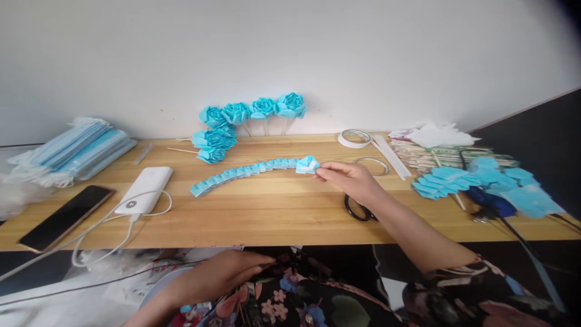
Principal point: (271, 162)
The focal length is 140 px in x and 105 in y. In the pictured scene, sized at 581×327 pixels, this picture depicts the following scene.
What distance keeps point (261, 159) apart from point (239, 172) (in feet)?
0.275

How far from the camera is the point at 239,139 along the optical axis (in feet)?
1.572

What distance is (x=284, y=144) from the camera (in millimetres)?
450

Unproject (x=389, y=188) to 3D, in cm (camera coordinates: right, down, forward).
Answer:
(28.7, 8.3, 34.6)

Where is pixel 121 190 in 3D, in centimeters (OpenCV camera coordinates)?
(-38.9, 9.7, 37.0)

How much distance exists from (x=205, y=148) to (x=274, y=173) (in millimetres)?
198

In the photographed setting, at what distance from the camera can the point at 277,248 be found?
0.416 m

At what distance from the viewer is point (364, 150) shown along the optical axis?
0.421 m

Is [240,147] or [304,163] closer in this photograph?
[304,163]

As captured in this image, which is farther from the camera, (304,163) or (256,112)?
(256,112)

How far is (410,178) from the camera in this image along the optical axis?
35.4cm

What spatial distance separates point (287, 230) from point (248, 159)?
0.252 m

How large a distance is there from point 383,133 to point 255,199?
1.638 feet

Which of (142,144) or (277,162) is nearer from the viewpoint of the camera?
(277,162)

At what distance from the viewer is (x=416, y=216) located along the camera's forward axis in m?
0.206

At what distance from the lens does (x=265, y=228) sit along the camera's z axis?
0.289 m

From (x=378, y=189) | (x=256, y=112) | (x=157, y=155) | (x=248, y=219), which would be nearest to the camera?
(x=378, y=189)

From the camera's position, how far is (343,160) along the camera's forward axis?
0.398 metres

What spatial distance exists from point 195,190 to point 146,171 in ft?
0.496

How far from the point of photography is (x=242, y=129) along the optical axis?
45.4 centimetres

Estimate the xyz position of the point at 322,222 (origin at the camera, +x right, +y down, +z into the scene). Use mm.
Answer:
(106, 163, 293)

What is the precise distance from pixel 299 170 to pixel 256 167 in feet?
0.541

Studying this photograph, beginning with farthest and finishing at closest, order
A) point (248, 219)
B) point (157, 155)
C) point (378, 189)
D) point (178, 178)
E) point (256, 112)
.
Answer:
1. point (157, 155)
2. point (178, 178)
3. point (256, 112)
4. point (248, 219)
5. point (378, 189)
